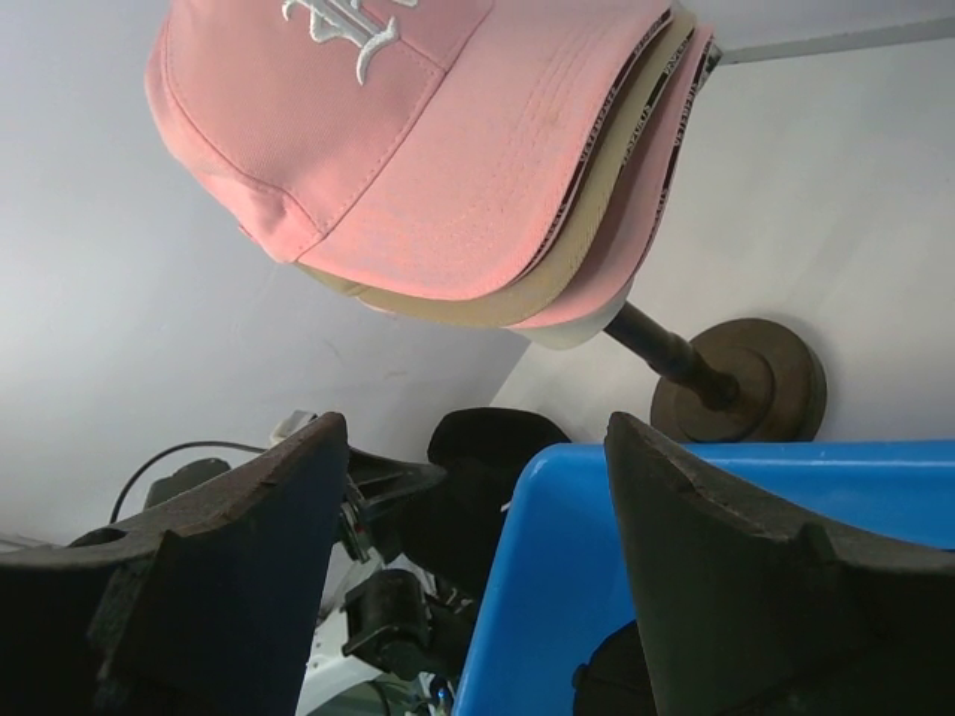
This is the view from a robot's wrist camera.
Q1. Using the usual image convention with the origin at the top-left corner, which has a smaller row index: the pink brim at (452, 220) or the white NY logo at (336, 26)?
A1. the white NY logo

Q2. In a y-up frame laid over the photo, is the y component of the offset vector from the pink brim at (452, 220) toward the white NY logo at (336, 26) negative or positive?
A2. positive

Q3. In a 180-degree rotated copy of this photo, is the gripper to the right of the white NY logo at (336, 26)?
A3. no

